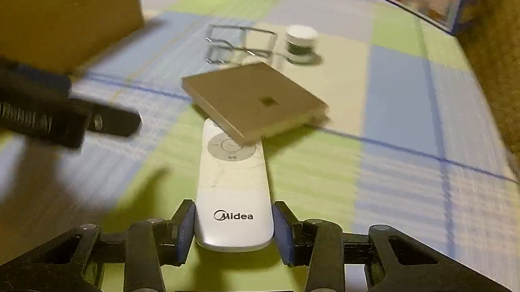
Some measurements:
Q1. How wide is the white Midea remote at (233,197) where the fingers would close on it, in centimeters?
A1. around 3.5 cm

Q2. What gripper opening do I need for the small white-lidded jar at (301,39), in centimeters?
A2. around 3.0 cm

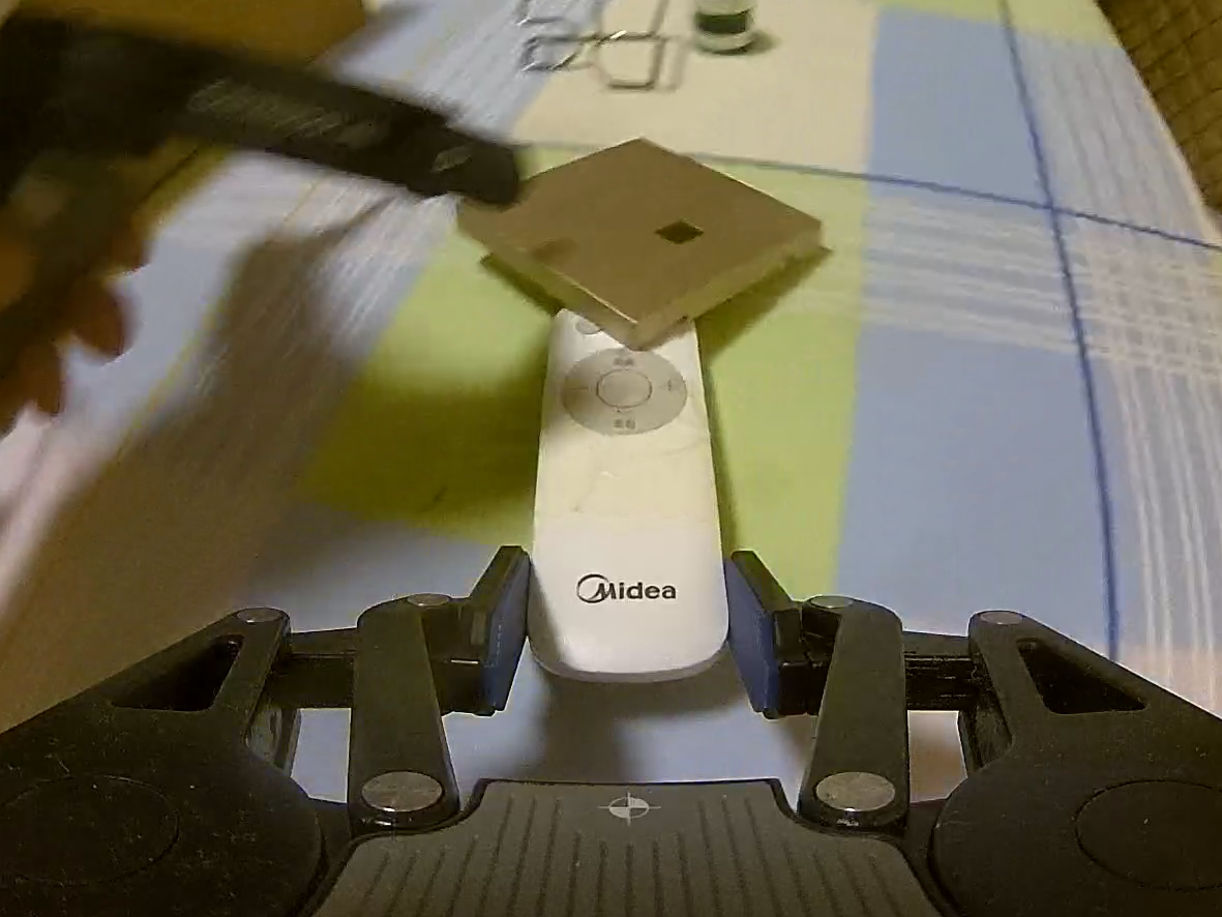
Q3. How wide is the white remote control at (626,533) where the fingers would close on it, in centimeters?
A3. around 3.6 cm

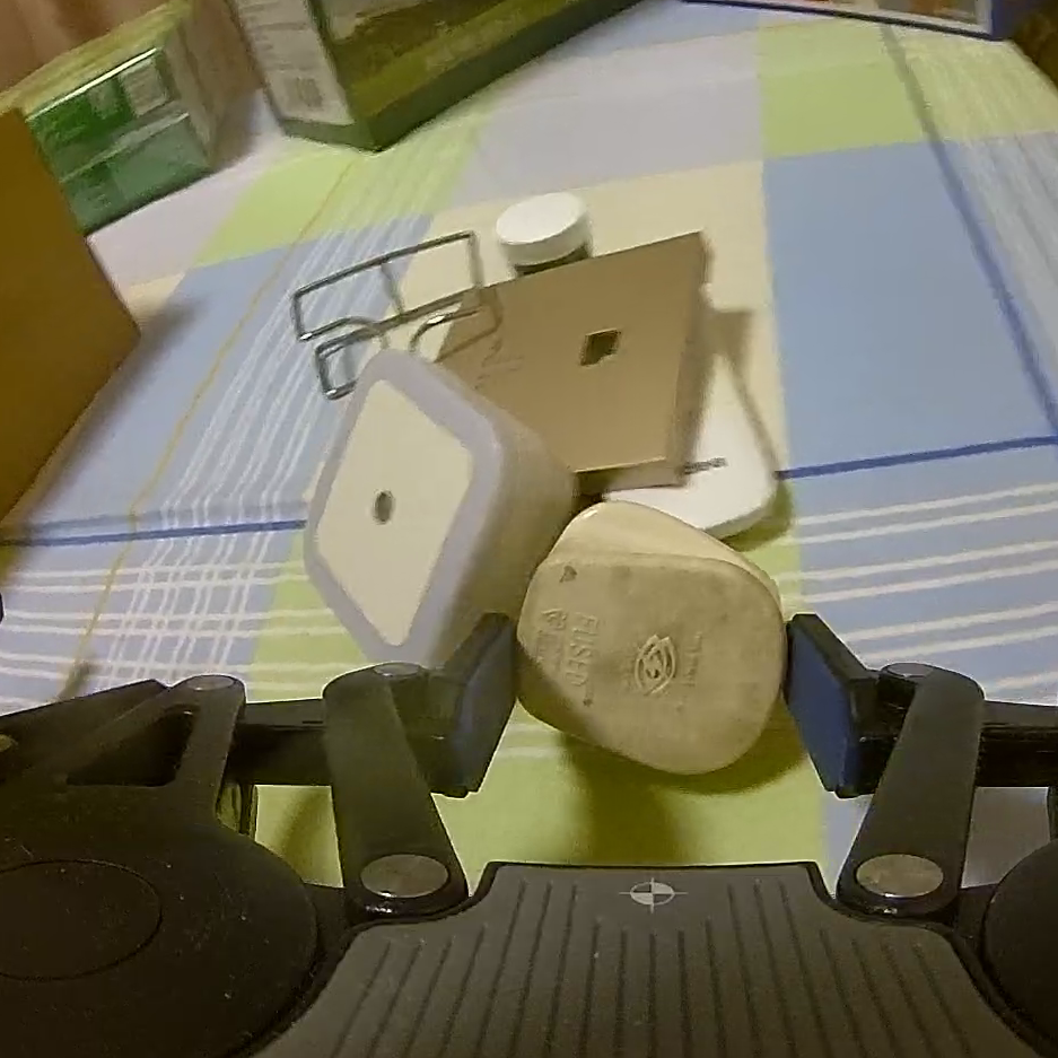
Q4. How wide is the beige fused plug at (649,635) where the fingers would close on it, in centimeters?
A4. around 4.4 cm

